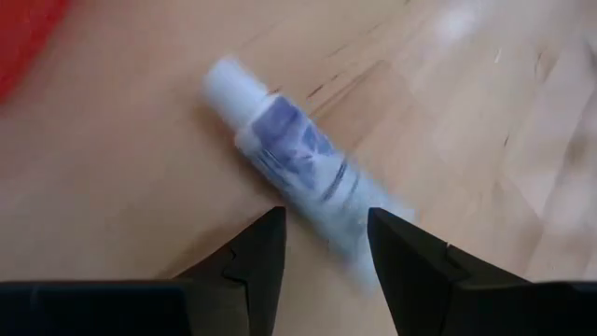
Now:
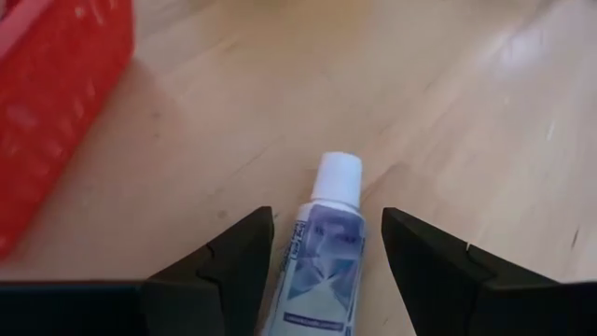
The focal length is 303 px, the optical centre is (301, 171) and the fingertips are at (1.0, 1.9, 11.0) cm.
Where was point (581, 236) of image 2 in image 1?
[511, 139]
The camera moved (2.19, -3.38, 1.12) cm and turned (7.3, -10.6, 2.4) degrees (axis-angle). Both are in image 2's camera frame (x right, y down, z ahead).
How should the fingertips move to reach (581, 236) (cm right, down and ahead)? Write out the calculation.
In image 1: (511, 139)
Lens distortion: small
Corrected for the turn = (511, 139) rotated by (-7.3, 10.6, -2.4) degrees = (604, 164)
Shift in y = 164 − 236 = -72 px
Pixels from centre = 164 − 171 = -7 px
Depth = (focal length × move down − pixels from centre × move ahead) ÷ shift = (303 × (-3.38) − (-7) × 1.12) ÷ (-72) = (-1024.14 − (-7.84)) ÷ (-72) = -1016.3 ÷ (-72) = 14.1 cm
Right of the camera ≈ 13.2 cm
Down from the camera ≈ 3.1 cm
From the fingertips = (right, down, depth) − fingertips = (13.2, 3.1, 14.1) − (1.0, 1.9, 11.0) = (12.2, 1.2, 3.1) cm
Would the fingertips close on that exact spot? no
